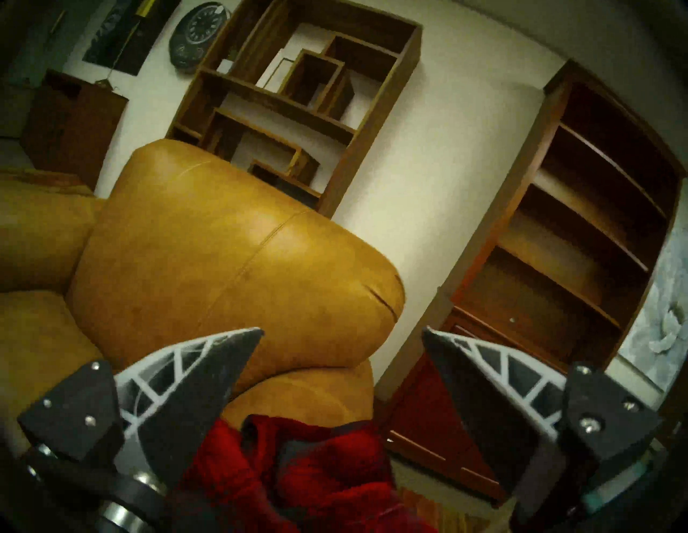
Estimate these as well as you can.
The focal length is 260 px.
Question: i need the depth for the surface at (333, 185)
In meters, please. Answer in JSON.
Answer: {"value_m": 1.278}

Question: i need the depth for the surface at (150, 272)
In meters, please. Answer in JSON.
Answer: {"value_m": 0.473}

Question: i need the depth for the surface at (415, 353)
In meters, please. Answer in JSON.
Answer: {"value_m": 1.203}

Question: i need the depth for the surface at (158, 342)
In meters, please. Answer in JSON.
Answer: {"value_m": 0.439}

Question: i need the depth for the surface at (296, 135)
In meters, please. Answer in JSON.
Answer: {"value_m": 1.560}

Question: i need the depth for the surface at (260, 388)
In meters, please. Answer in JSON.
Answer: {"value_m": 0.441}

